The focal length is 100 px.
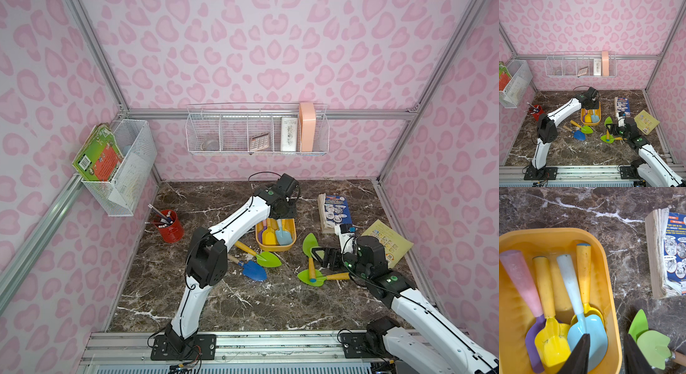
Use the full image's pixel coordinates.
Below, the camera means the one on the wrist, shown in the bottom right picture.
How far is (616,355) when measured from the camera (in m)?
0.168

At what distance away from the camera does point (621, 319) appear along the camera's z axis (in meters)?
0.236

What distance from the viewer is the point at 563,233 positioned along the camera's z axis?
0.545ft

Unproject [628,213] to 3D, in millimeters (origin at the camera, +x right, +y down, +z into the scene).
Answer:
(91, -154, 248)

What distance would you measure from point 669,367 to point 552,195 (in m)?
0.472

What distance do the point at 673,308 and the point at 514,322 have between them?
352mm

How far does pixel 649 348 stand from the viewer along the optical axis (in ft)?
0.775

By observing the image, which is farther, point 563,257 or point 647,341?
point 647,341

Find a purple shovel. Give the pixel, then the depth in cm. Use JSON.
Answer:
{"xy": [520, 277], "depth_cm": 16.4}

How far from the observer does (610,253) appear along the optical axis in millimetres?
238

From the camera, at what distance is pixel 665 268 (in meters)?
0.219

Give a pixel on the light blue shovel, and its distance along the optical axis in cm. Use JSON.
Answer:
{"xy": [572, 284], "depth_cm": 18.5}

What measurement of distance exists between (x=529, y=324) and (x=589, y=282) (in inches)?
5.15

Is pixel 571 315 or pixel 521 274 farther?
pixel 571 315

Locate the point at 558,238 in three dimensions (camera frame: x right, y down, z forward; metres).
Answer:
(-0.054, -0.064, 0.180)

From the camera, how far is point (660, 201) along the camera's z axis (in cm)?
26.3

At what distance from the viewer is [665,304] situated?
0.835 ft

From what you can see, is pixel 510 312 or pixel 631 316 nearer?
pixel 510 312

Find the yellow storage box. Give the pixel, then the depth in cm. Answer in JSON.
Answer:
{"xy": [544, 231], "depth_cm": 16.2}

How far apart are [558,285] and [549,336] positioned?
0.084m
